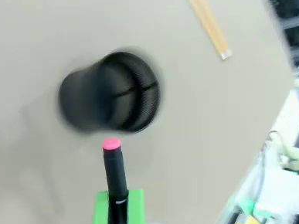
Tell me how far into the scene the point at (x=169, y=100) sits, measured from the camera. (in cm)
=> 43.6 centimetres.
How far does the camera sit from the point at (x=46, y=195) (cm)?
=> 31.5 centimetres.
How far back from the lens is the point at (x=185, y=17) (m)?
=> 0.464 metres.
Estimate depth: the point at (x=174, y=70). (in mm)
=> 444 millimetres.
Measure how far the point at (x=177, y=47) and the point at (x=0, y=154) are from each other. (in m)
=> 0.310 metres.
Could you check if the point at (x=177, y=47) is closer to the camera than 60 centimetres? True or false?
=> True.
